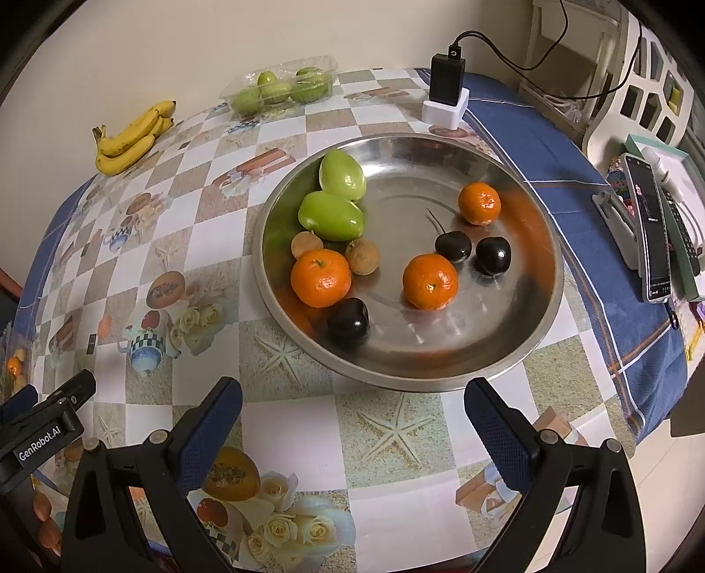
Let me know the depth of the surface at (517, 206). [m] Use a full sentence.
The distance from the camera to the surface at (517, 206) is 0.195 meters.

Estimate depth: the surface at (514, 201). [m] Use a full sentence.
In camera coordinates, the surface at (514, 201) has a depth of 0.196 meters.

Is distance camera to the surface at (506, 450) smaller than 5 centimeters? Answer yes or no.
No

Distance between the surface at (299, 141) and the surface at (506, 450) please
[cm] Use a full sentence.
Taking depth into account, the surface at (299, 141) and the surface at (506, 450) are 34.9 centimeters apart.

